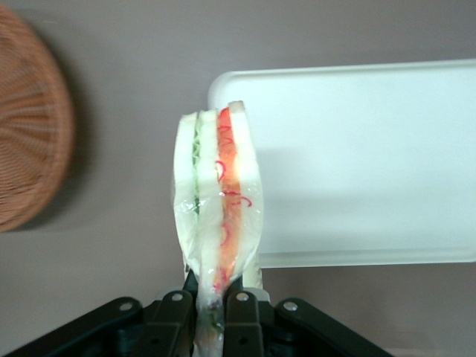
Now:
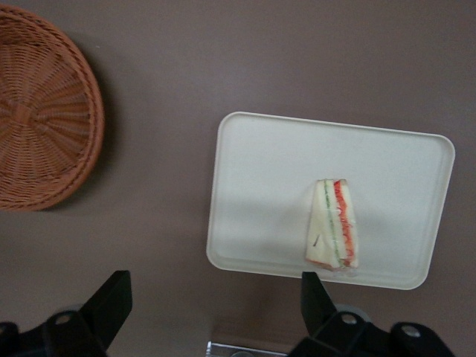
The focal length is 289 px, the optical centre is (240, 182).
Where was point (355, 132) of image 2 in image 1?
[381, 75]
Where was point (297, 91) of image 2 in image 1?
[300, 35]
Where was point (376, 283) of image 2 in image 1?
[434, 260]
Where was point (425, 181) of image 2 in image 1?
out of view
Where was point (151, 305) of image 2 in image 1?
hidden
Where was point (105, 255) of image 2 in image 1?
[101, 272]
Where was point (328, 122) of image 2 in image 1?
[345, 67]
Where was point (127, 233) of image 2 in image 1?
[123, 242]
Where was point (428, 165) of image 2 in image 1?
out of view
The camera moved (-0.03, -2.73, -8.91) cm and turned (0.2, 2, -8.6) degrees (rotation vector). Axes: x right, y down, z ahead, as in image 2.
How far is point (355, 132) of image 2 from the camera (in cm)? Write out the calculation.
Match in image 1: (381, 75)
Lens distortion: small
Without the rotation = (381, 75) rotated by (-0.2, -2, 8.6) degrees = (383, 99)
Shift in y = 99 − 132 = -33 px
Pixels from centre = 99 − 182 = -83 px
Depth = (focal length × move down − pixels from centre × move ahead) / shift = (289 × (-2.73) − (-83) × (-8.91)) / (-33) = (-788.97 − 739.53) / (-33) = -1528.5 / (-33) = 46.3 cm
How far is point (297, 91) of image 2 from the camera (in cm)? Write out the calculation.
Match in image 1: (300, 35)
Lens distortion: small
Without the rotation = (300, 35) rotated by (-0.2, -2, 8.6) degrees = (310, 47)
Shift in y = 47 − 91 = -44 px
Pixels from centre = 47 − 182 = -135 px
Depth = (focal length × move down − pixels from centre × move ahead) / shift = (289 × (-2.73) − (-135) × (-8.91)) / (-44) = (-788.97 − 1202.85) / (-44) = -1991.82 / (-44) = 45.3 cm
